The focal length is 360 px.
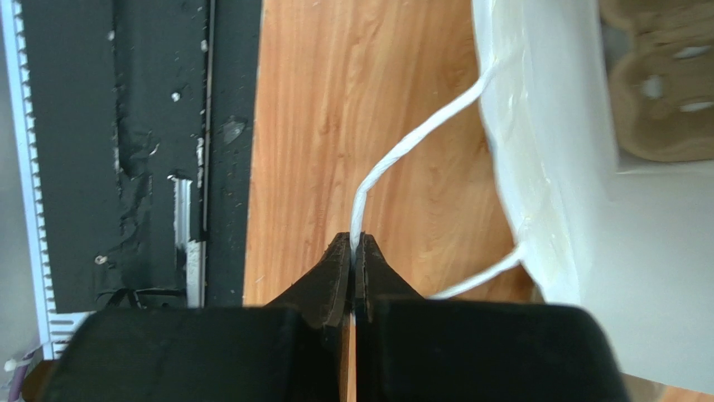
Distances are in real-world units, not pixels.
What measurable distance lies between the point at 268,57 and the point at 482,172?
0.21m

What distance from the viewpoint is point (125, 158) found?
27.7cm

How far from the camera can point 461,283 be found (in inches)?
14.50

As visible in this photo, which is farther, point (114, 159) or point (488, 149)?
point (488, 149)

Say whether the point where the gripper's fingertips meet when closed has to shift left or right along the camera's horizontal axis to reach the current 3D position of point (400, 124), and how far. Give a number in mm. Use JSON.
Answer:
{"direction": "right", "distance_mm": 42}

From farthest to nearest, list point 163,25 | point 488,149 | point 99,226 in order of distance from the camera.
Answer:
1. point 488,149
2. point 99,226
3. point 163,25

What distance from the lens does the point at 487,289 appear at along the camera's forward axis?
14.80 inches

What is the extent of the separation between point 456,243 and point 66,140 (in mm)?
339

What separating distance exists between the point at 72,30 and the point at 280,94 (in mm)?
145

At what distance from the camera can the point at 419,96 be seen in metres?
0.30

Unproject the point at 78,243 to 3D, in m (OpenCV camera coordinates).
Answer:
(-0.221, 0.036, 0.288)

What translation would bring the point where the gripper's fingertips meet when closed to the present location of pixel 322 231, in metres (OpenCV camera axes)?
(-0.027, 0.012, 0.178)

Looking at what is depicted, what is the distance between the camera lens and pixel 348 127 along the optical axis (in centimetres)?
30.3

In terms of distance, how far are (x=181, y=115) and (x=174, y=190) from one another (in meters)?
0.06

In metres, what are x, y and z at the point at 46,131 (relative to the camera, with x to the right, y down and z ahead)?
(-0.224, -0.050, 0.261)

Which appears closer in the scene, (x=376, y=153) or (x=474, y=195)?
(x=376, y=153)

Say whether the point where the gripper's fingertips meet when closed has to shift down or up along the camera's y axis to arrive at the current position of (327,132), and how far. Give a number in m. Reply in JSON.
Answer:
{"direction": "up", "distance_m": 0.074}

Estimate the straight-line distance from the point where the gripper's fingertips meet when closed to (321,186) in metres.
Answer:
0.17

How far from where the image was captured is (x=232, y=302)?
338 millimetres

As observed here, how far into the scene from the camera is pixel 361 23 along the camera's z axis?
0.28 m

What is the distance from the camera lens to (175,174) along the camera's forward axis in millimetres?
289

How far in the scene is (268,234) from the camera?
0.32m

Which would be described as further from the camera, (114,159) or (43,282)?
(43,282)

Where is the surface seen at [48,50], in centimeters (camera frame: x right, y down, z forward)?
(-21.1, -10.3, 24.7)

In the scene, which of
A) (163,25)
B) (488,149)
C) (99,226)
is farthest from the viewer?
(488,149)

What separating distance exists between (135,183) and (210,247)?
0.264 feet

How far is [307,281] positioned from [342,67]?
0.23 metres
